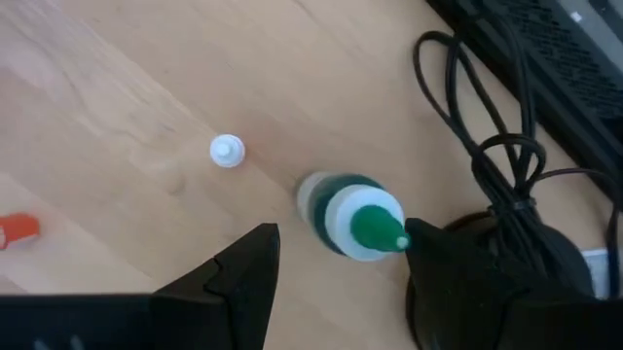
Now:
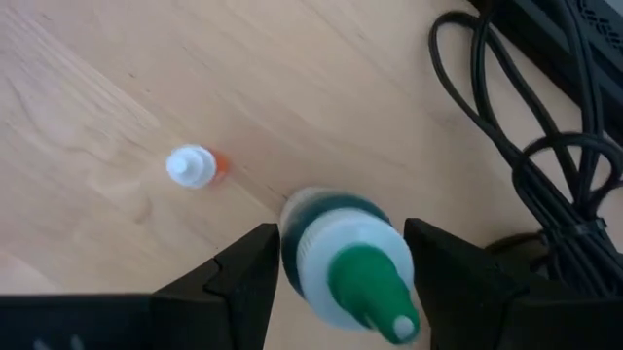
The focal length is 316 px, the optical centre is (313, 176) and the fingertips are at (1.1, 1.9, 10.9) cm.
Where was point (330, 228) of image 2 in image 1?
[348, 198]
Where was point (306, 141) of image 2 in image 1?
[311, 133]
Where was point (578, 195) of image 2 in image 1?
[518, 181]
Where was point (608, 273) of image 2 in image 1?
[536, 239]
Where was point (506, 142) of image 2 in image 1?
[468, 138]
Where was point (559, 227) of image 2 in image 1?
[503, 204]
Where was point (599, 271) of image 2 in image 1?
[529, 237]
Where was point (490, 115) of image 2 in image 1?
[458, 118]
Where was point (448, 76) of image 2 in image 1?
[427, 85]
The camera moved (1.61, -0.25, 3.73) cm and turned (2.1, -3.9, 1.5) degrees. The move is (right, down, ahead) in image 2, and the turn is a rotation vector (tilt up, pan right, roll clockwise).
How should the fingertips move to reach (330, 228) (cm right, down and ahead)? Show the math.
Same point in image 1: (348, 198)
Lens distortion: small
With the camera's turn undone = (348, 198) rotated by (-2.1, 3.9, -1.5) degrees = (371, 209)
Parallax in x = 371 - 330 = 41 px
Pixels from centre = 371 - 313 = 58 px
Depth = (focal length × move right - pixels from centre × move ahead) / parallax = (316 × 1.61 - 58 × 3.73) / 41 = (508.76 - 216.34) / 41 = 292.42 / 41 = 7.1 cm
Right of the camera = (x - centre x) × depth / focal length = (330 - 313) × 7.1 / 316 = 0.4 cm
Down from the camera = (y - centre y) × depth / focal length = (228 - 176) × 7.1 / 316 = 1.2 cm
Offset = (right, down, depth) - fingertips = (0.4, 1.2, 7.1) - (1.1, 1.9, 10.9) = (-0.7, -0.7, -3.8) cm
Between the fingers? no
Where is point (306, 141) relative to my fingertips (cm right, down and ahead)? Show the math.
Same point in image 1: (311, 133)
Lens distortion: small
With the camera's turn undone = (311, 133) rotated by (-2.1, 3.9, -1.5) degrees = (332, 144)
Parallax in x = 332 - 306 = 26 px
Pixels from centre = 332 - 313 = 19 px
Depth = (focal length × move right - pixels from centre × move ahead) / parallax = (316 × 1.61 - 19 × 3.73) / 26 = (508.76 - 70.87) / 26 = 437.89 / 26 = 16.8 cm
Right of the camera = (x - centre x) × depth / focal length = (306 - 313) × 16.8 / 316 = -0.4 cm
Down from the camera = (y - centre y) × depth / focal length = (141 - 176) × 16.8 / 316 = -1.9 cm
Offset = (right, down, depth) - fingertips = (-0.4, -1.9, 16.8) - (1.1, 1.9, 10.9) = (-1.5, -3.8, 5.9) cm
Between the fingers? no
